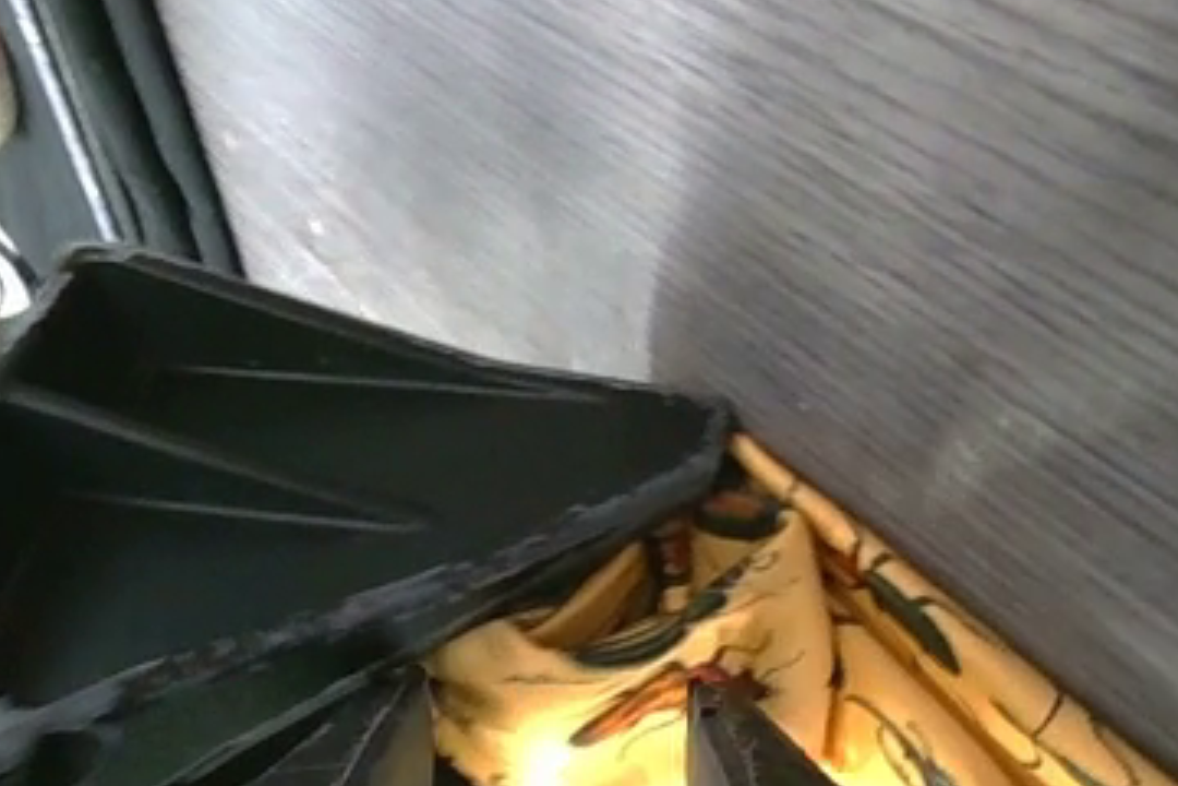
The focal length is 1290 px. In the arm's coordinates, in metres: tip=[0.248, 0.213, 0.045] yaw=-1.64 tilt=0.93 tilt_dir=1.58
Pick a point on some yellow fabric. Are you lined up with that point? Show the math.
Yellow fabric: pixel (770, 597)
Where the gripper would land, going straight down: (662, 632)
Offset right in the image ≈ 0.010 m
Offset up in the image ≈ 0.012 m
Image right, in the arm's axes = (cos(yaw), sin(yaw)) = (cos(-1.64), sin(-1.64)) = (-0.069, -0.998)
Image up, in the arm's axes = (-sin(yaw), cos(yaw)) = (0.998, -0.069)
Move = offset right × image right + offset up × image up = 0.010 × (-0.069, -0.998) + 0.012 × (0.998, -0.069) = (0.011, -0.011) m
Goal = tip + move = (0.248, 0.213) + (0.011, -0.011) = (0.259, 0.202) m
Length of the move = √(0.011² + (-0.011)²) = 0.016 m
Lined up (within 0.02 m)? 0.016 < 0.02, so yes
